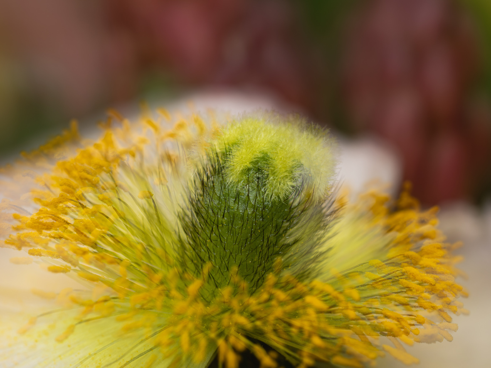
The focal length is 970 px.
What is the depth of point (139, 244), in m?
0.07
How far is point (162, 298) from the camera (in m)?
0.07
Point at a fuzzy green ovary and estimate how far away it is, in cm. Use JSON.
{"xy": [258, 196], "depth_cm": 7.1}
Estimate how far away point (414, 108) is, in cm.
10.3
